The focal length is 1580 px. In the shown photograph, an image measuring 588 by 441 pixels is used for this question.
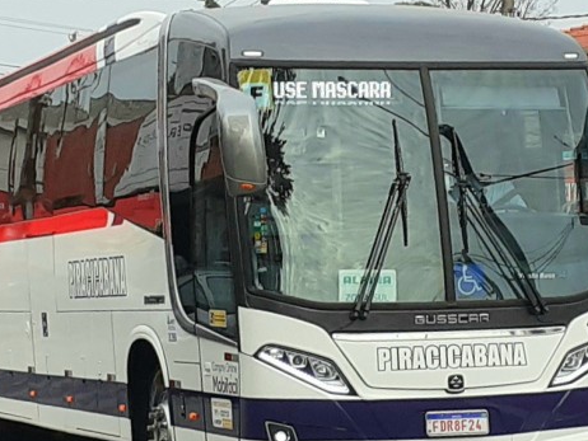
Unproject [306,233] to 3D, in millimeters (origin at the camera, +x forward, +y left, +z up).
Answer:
(9820, -75, -79)

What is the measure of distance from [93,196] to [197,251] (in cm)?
251

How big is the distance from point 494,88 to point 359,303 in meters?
1.78

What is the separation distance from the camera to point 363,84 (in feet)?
33.5

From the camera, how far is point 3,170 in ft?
50.6

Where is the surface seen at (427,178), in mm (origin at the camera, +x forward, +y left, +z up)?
(10037, -842, 266)

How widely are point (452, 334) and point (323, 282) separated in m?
0.86

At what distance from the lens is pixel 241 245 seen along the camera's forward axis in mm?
9827

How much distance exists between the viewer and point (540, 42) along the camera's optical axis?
419 inches

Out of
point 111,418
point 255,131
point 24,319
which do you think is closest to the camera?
point 255,131

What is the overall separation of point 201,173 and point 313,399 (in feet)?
5.88

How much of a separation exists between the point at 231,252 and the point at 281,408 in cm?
103

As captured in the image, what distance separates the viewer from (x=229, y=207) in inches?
392

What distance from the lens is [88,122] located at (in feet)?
43.0

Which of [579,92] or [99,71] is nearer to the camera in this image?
[579,92]

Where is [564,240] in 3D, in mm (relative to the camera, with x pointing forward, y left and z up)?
(10161, -1735, -131)

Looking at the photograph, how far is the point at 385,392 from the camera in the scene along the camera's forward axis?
9.67 meters

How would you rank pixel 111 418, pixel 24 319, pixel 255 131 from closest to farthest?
pixel 255 131
pixel 111 418
pixel 24 319

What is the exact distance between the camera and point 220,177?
10117 mm

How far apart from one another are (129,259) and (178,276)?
3.71ft

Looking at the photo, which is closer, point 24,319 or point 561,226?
point 561,226

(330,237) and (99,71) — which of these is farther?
(99,71)

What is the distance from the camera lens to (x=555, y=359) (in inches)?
393
